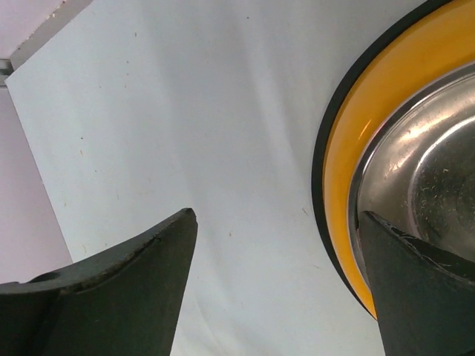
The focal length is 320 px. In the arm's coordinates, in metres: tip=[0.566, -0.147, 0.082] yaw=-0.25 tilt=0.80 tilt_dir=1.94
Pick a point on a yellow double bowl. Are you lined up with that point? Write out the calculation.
Yellow double bowl: at (473, 29)
Going straight down, the gripper lands at: (329, 183)
Offset right in the picture ≈ 0.070 m
Offset up in the picture ≈ 0.079 m
Picture right, in the arm's axes = (cos(yaw), sin(yaw)) = (cos(-0.25), sin(-0.25)) = (0.969, -0.247)
Picture up, in the arm's axes = (-sin(yaw), cos(yaw)) = (0.247, 0.969)
Move = offset right × picture right + offset up × picture up = 0.070 × (0.969, -0.247) + 0.079 × (0.247, 0.969) = (0.087, 0.059) m
Goal = tip + move = (0.566, -0.147) + (0.087, 0.059) = (0.653, -0.088) m
Distance to move = √(0.087² + 0.059²) = 0.105 m
Lined up (within 0.02 m)? 0.105 ≥ 0.02, so no
